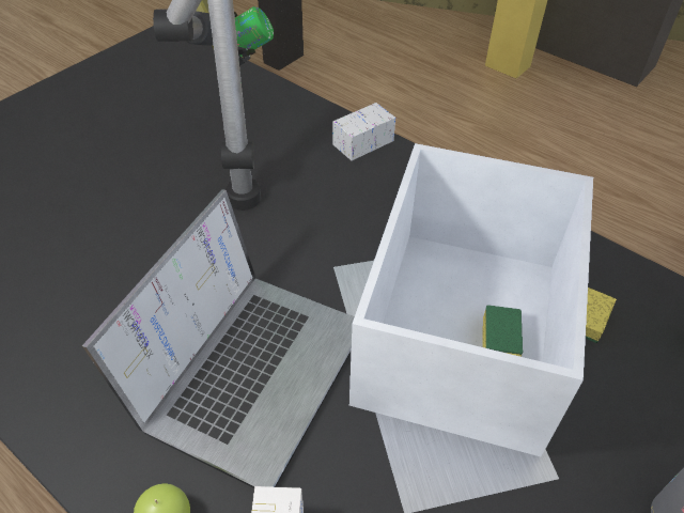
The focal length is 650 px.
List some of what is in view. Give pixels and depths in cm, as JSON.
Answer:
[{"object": "box", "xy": [363, 130], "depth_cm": 139.6}, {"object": "laptop", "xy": [220, 354], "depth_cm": 107.5}, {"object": "sponge", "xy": [502, 329], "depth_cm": 107.9}]

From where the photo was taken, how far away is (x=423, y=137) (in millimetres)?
2905

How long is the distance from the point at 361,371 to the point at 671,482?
44.2 centimetres

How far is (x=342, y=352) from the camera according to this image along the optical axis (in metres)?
1.080

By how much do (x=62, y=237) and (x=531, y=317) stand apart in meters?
0.902

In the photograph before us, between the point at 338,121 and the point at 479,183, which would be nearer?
the point at 479,183

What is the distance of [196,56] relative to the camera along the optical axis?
1709 millimetres

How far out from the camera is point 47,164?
1413mm

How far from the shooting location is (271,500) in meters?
0.847

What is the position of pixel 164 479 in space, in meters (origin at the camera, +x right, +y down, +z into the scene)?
(-0.260, 0.326, 0.946)

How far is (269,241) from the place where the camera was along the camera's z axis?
4.155 ft

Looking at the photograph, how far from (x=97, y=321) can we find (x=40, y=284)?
0.491ft

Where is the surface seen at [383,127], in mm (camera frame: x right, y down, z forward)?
(91, -283, 1425)

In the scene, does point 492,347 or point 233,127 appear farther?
point 233,127

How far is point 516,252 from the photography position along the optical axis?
4.006 ft

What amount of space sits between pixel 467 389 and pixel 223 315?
1.455ft

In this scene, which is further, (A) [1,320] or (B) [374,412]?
(A) [1,320]

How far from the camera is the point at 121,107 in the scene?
1554 mm
